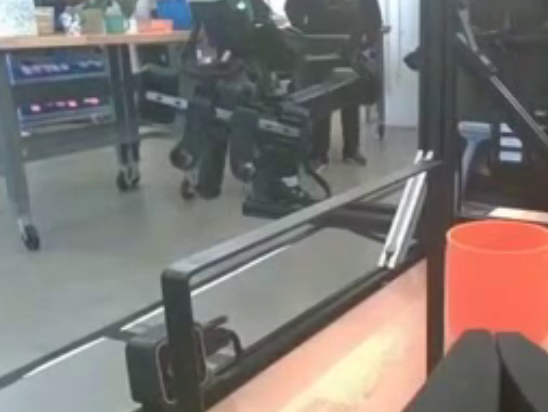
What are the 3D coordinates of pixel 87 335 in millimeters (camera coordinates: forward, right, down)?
(2869, -698, 503)

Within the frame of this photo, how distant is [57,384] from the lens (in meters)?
2.50

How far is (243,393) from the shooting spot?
521mm

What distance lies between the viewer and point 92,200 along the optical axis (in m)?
4.93

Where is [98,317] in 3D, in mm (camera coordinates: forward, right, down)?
(3029, -693, 460)

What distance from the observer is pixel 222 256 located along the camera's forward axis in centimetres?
24.6

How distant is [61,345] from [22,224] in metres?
1.47

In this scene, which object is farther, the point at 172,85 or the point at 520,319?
the point at 172,85

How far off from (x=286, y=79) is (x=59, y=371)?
1944 millimetres

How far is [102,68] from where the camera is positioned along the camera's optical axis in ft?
15.67

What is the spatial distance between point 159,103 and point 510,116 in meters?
0.41

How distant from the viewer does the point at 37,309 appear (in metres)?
3.16

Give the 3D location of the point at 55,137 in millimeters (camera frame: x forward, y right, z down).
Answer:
(4464, -1233, -384)

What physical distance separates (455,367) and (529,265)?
446 mm

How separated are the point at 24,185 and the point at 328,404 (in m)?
3.89

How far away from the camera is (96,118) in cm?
481.5

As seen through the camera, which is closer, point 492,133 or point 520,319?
point 520,319

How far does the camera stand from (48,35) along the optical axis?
3952 mm

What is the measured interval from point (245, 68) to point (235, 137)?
0.274ft

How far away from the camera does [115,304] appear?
3152mm
